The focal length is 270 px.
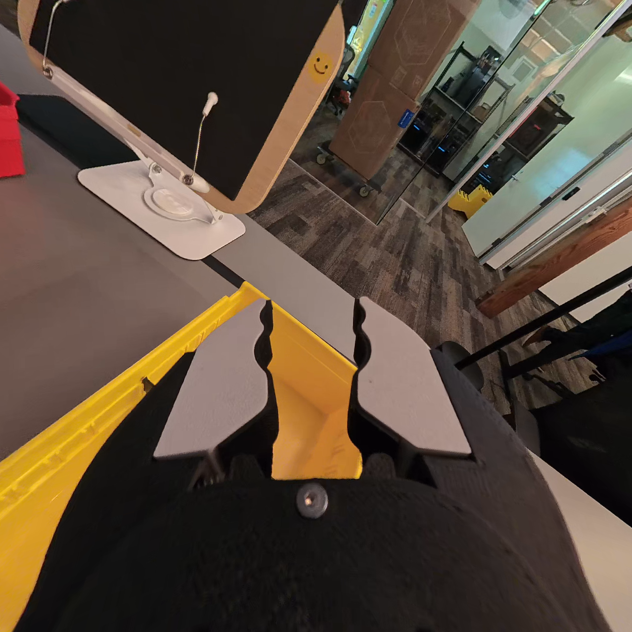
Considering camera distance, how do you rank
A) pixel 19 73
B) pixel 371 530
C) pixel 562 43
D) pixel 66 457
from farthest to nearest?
pixel 562 43 → pixel 19 73 → pixel 66 457 → pixel 371 530

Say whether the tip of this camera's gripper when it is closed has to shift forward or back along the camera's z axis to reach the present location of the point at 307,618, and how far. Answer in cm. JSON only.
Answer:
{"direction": "back", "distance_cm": 10.8}

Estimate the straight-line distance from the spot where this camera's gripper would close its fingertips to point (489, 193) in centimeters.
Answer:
571.1

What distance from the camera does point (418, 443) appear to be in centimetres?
6.4

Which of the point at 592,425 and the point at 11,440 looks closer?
the point at 11,440

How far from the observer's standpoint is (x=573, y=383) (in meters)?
2.80

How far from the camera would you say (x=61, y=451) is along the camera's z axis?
183 mm

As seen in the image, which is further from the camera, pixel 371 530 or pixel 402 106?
pixel 402 106

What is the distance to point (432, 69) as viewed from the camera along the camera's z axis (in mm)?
2148

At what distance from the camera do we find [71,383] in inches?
10.42

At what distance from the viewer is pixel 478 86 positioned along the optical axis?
4838 mm

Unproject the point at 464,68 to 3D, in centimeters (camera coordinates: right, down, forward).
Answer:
(268.9, -446.5, 478.6)

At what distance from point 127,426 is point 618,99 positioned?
193.73 inches

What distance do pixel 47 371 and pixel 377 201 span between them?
3382mm

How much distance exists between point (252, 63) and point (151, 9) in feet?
0.39

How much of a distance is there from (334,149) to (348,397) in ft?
9.84

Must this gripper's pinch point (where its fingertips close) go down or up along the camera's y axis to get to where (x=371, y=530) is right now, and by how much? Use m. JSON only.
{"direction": "down", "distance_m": 0.044}

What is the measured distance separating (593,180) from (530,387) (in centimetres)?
238.7

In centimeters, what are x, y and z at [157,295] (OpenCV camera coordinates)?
(-21.7, -2.8, 36.2)

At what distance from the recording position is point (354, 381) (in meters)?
0.08

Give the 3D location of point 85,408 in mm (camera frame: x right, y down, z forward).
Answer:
(-156, 63, 179)

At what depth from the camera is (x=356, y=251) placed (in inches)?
86.87

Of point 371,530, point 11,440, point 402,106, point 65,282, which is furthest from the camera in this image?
point 402,106

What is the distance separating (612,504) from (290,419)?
1194mm

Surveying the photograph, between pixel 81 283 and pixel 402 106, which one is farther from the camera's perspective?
pixel 402 106

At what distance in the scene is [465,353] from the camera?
1.94 m

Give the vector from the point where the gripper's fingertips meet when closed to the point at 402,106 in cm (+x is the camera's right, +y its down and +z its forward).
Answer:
(76.2, -184.7, 219.6)
